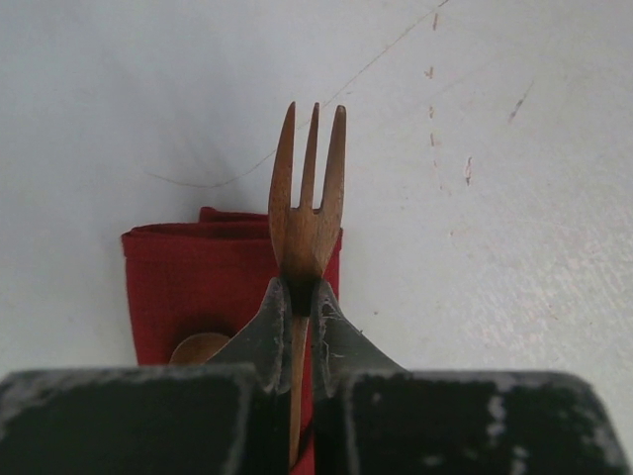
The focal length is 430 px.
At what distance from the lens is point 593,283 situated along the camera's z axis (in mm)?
182

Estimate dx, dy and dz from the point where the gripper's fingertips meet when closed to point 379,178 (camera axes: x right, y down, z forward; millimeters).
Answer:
(30, -44, 35)

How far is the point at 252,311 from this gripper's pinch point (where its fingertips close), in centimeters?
3.5

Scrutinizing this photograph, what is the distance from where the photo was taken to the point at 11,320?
221mm

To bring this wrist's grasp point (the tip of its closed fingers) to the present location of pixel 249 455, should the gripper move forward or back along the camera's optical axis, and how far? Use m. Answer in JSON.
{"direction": "back", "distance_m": 0.109}

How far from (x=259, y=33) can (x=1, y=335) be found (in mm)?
206

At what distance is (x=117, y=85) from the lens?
0.19m

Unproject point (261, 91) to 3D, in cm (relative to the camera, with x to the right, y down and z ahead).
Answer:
(-2.4, -6.3, 18.2)

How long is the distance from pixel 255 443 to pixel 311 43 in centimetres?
16.8

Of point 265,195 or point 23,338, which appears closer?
point 265,195

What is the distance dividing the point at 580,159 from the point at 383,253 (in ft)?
0.29

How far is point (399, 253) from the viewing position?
0.622ft

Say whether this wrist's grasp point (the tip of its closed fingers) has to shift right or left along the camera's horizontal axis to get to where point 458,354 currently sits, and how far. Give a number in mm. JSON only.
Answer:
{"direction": "right", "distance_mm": 69}

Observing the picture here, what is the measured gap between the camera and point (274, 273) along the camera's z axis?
16.8 centimetres

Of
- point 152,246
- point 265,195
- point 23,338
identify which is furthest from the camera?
point 23,338

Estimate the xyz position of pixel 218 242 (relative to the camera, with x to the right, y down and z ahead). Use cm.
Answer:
(-3.8, 0.2, 16.5)

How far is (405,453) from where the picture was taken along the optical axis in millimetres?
30

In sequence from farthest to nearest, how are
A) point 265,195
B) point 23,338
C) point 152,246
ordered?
point 23,338 > point 265,195 > point 152,246

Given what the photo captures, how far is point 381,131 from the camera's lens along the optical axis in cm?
18.0

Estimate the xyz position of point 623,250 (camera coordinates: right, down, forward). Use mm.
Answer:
(129, 6, 178)

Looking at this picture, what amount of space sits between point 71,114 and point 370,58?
138mm

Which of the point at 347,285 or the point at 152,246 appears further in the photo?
the point at 347,285

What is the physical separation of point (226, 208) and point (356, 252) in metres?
0.06

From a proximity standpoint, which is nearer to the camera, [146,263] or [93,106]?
[146,263]

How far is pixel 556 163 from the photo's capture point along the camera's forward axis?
174mm

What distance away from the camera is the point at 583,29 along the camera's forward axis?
16.4cm

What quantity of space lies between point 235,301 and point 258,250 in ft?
0.08
